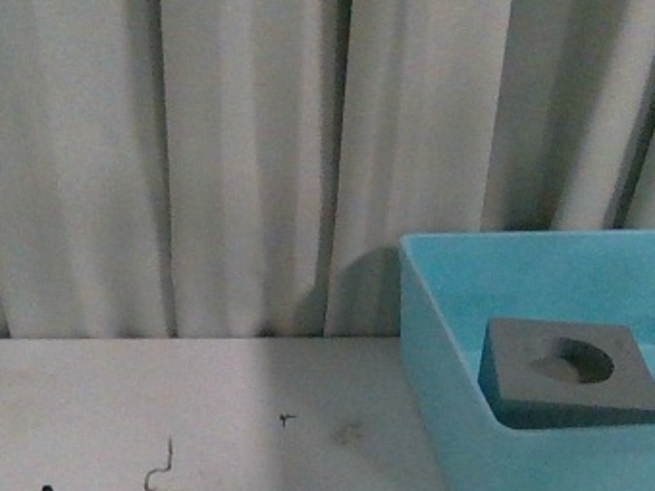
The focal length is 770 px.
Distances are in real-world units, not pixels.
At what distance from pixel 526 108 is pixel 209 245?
24.5 centimetres

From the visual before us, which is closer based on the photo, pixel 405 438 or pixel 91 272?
pixel 405 438

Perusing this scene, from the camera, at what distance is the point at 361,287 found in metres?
0.60

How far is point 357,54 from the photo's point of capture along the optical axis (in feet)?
1.66

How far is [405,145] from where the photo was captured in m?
0.54

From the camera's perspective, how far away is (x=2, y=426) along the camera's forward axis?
19.63 inches

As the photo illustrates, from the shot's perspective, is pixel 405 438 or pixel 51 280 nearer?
pixel 405 438

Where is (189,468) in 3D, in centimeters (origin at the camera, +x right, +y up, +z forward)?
(-8.7, -14.1, 47.1)

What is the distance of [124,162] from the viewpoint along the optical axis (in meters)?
0.53

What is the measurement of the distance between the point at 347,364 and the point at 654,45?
304 millimetres

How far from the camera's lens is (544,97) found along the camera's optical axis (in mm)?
558

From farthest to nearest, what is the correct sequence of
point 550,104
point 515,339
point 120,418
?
point 550,104, point 120,418, point 515,339

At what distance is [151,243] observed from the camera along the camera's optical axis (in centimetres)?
56.9

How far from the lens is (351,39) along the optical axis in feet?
1.65

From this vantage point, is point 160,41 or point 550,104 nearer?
point 160,41

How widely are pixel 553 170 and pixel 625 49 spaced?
0.309ft

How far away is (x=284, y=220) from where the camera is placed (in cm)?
56.5

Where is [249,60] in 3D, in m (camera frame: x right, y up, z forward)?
(-0.050, 0.116, 0.503)

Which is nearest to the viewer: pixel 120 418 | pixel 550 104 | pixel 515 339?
pixel 515 339

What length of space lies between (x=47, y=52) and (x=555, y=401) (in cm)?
36.8

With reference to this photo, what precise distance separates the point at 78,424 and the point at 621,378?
0.35 m

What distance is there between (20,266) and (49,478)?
17.3cm

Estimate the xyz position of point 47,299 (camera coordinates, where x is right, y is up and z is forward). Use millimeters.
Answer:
(-214, -41, 577)
